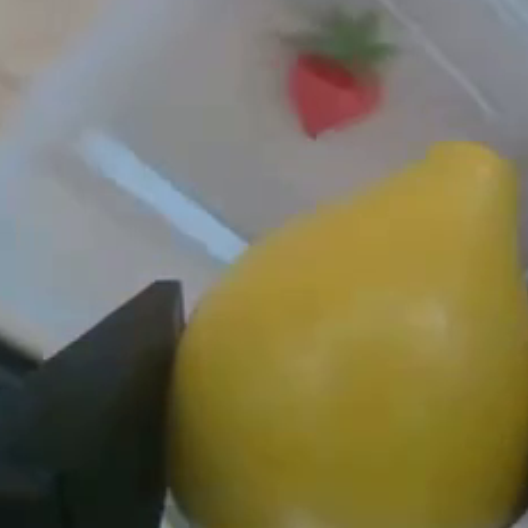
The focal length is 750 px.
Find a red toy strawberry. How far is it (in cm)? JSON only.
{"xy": [342, 48], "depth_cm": 27.0}
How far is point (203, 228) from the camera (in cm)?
28.7
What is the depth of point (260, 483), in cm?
7.9
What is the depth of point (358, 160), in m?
0.285
